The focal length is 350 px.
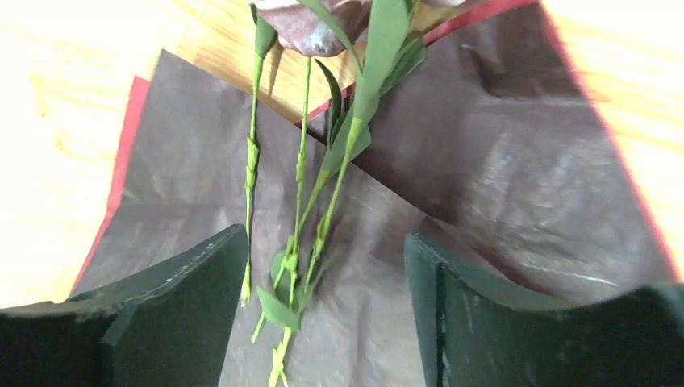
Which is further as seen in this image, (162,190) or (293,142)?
(162,190)

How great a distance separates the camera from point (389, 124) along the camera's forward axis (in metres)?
0.154

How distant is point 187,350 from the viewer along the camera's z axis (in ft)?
0.305

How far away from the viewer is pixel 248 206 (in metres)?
0.177

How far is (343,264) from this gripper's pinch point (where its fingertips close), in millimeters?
26

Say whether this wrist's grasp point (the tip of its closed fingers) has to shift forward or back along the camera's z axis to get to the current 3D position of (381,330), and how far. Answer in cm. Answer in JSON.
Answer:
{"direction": "forward", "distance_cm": 2.0}

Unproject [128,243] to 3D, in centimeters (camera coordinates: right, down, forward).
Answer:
(-12.3, 3.1, 20.1)

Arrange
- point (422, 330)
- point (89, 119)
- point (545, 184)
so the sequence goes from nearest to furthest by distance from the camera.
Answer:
point (422, 330)
point (545, 184)
point (89, 119)

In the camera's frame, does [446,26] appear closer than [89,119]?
Yes

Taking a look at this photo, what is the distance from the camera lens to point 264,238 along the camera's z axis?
182 mm

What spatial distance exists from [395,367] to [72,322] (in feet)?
0.499

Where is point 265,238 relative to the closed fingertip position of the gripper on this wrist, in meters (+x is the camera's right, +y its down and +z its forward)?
(-0.032, 0.007, 0.033)

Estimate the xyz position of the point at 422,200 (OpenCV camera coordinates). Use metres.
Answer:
(0.039, 0.004, 0.162)

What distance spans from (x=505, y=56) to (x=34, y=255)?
0.294 m

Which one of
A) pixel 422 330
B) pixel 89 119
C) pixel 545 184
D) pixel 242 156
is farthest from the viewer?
pixel 89 119

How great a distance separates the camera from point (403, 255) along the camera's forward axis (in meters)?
0.153

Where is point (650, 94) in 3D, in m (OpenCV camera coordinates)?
(0.124, -0.039, 0.137)

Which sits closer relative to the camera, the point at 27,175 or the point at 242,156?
the point at 242,156

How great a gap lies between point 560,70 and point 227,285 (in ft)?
0.474

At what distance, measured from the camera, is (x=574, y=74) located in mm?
126

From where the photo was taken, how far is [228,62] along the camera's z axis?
168mm

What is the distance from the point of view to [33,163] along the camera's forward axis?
207 mm

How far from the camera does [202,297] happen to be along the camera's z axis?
0.338 ft

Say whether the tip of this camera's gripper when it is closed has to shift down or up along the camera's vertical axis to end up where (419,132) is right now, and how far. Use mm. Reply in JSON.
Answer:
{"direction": "up", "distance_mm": 44}

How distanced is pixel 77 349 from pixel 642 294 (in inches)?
3.09

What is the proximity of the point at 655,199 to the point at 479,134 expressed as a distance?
79mm

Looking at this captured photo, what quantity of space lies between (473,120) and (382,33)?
0.197 feet
